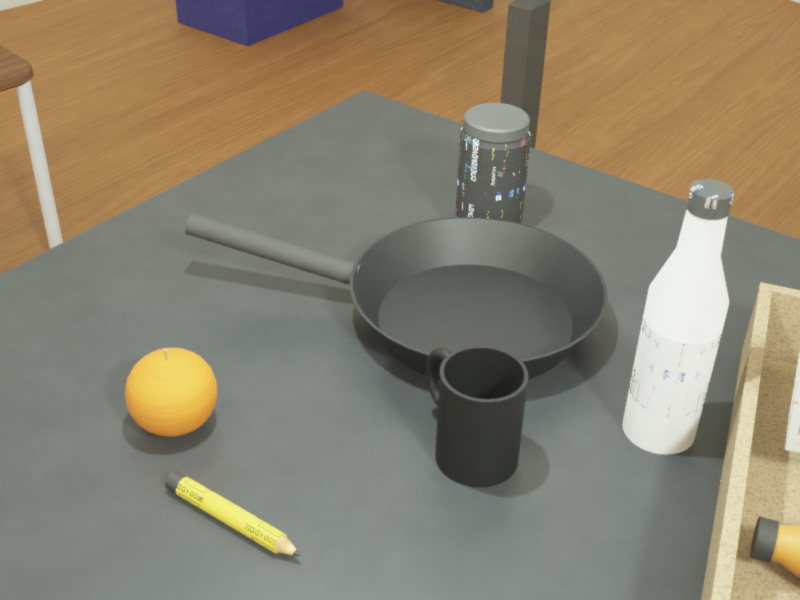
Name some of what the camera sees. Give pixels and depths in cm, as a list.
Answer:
- bottle (681, 329): 77.0 cm
- marker (230, 514): 76.1 cm

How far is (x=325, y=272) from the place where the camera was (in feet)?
3.21

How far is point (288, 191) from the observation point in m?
1.18

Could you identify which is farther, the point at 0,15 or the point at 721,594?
the point at 0,15

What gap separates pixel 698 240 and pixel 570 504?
224 mm

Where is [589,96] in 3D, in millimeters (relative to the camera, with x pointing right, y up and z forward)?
(548, 589, 2973)

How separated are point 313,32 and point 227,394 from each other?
262.7cm

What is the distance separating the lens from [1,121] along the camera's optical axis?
2766mm

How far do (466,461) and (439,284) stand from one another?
27.3 centimetres

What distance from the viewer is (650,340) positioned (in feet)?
2.60

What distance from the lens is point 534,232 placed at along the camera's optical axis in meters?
1.04

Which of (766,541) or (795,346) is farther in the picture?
(795,346)

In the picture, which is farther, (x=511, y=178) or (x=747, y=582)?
(x=511, y=178)

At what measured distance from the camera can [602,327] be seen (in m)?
0.98

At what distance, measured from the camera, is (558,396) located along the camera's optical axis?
2.948ft

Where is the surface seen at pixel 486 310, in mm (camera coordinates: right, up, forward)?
(84, -10, 994)

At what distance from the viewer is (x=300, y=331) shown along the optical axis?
38.08 inches

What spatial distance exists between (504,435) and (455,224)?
0.33 meters
